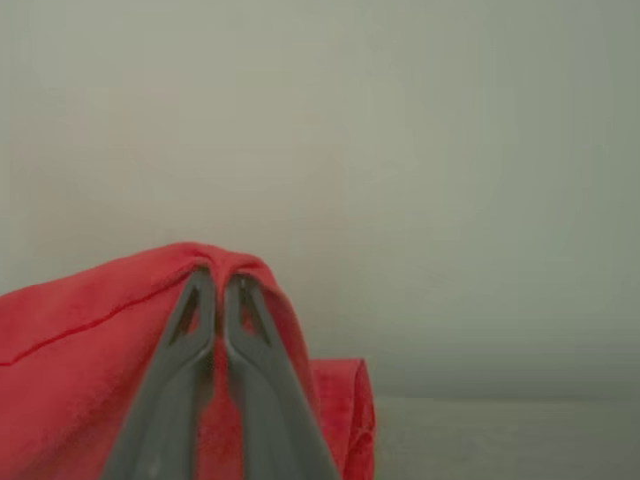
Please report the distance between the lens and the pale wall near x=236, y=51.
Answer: 22.6 cm from the camera.
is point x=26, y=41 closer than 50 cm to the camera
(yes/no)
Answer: Yes
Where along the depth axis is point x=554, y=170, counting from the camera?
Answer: Approximately 26.5 cm.
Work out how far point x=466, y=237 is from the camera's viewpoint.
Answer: Point x=466, y=237 sits about 29.4 cm away.
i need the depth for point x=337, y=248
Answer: Point x=337, y=248 sits about 30.2 cm away.
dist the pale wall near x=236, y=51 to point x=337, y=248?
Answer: I'd say 14.3 cm.
